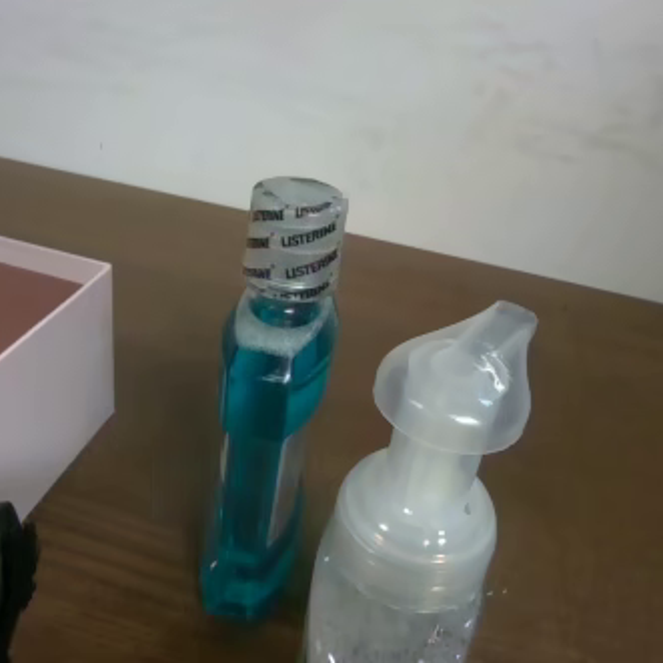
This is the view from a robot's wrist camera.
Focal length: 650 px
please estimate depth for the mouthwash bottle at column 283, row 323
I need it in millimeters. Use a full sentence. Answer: In camera coordinates, the mouthwash bottle at column 283, row 323 has a depth of 211 millimetres.
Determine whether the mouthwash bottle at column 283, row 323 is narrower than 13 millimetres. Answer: no
